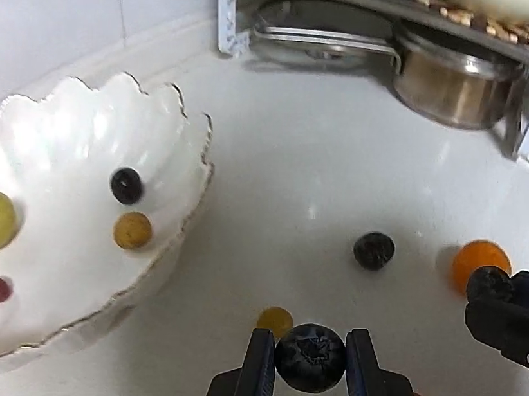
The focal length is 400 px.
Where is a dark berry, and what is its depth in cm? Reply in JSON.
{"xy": [312, 353], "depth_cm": 11.6}
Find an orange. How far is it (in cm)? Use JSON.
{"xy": [476, 254], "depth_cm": 26.1}
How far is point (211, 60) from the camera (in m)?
0.489
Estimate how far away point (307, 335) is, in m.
0.119
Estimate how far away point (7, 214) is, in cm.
24.0
